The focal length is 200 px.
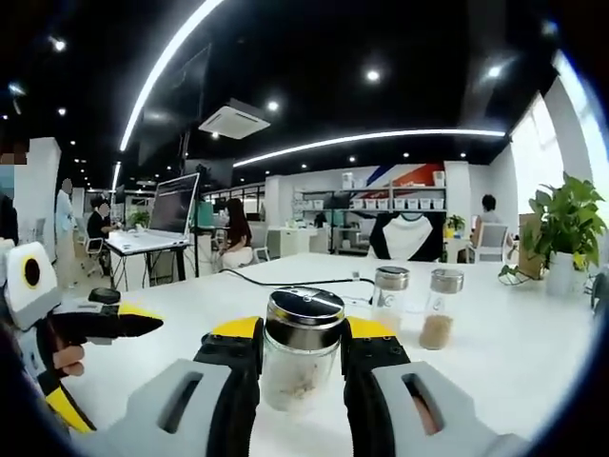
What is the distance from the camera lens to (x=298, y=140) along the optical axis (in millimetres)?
4350

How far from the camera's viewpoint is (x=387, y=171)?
4.97 metres

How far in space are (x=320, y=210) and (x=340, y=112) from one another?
9.581 feet

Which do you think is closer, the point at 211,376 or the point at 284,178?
the point at 211,376

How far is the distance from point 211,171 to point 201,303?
178.5cm

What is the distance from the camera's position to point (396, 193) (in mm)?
4679

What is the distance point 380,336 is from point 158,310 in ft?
1.46

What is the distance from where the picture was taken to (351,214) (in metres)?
5.40

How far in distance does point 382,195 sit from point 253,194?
3643 millimetres

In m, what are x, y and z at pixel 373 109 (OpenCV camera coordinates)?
(1.230, -2.072, 2.900)

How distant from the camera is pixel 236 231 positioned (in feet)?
7.57

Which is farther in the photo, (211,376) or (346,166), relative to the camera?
(346,166)

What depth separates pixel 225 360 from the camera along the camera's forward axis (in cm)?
6.1

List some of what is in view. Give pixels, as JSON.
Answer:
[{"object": "tabletop", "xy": [534, 343]}]

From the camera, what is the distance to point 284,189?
229.86 inches

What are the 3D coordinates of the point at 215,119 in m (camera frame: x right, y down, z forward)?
(-1.363, -1.701, 2.604)

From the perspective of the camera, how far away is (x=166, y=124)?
0.57m

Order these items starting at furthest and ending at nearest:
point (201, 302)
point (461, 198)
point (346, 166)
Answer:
point (346, 166) → point (461, 198) → point (201, 302)
